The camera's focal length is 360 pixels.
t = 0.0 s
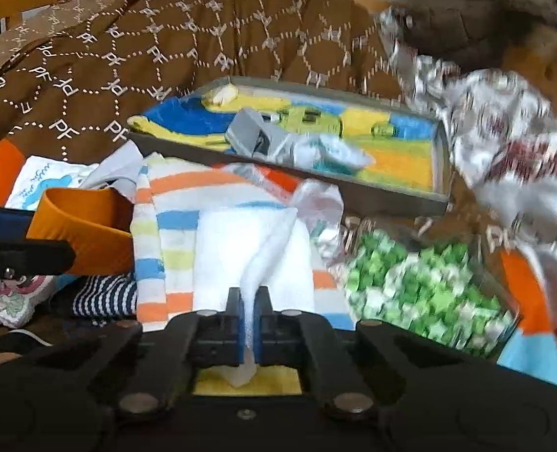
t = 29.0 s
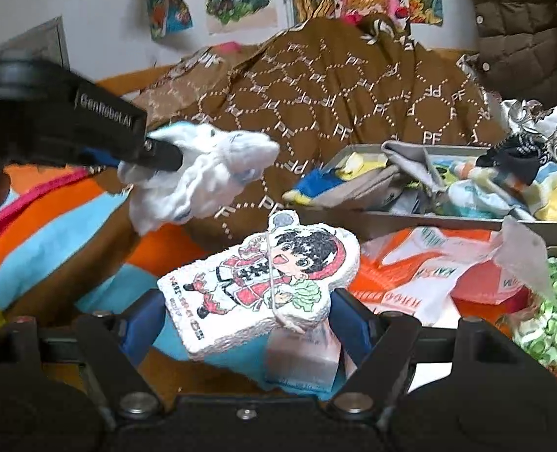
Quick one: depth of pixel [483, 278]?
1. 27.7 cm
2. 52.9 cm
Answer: 1. 27.7 cm
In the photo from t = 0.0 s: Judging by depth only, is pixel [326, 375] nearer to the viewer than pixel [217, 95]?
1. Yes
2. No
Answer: 1. Yes
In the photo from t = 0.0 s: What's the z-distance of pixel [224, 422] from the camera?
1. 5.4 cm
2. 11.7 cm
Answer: 1. 5.4 cm
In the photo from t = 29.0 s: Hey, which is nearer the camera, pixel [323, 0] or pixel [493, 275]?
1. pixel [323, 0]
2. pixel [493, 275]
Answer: 2. pixel [493, 275]
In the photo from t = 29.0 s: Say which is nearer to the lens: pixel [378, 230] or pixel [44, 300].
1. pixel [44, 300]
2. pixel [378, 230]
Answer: 1. pixel [44, 300]
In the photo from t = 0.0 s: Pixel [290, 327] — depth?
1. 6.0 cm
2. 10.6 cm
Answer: 2. 10.6 cm
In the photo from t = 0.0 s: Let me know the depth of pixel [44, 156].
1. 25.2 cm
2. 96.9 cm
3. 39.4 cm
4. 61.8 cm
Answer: 3. 39.4 cm
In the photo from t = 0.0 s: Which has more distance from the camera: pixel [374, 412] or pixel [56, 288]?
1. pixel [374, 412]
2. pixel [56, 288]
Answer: 2. pixel [56, 288]
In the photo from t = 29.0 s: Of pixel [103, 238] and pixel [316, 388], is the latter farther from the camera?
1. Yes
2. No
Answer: 2. No
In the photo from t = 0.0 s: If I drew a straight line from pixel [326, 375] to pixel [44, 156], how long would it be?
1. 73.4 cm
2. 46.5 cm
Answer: 2. 46.5 cm
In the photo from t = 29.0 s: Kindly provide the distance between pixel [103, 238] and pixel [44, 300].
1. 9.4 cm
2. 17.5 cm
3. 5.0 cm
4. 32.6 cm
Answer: 1. 9.4 cm
